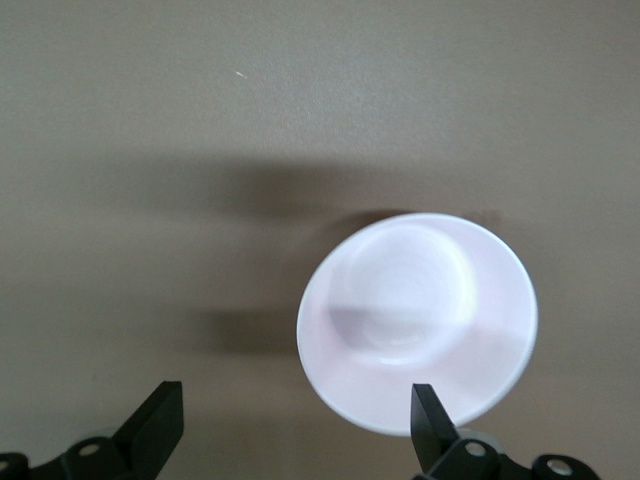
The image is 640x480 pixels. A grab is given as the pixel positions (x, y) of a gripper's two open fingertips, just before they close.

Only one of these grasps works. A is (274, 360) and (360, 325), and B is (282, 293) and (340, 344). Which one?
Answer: A

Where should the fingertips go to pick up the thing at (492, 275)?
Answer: [[439, 292], [519, 249]]

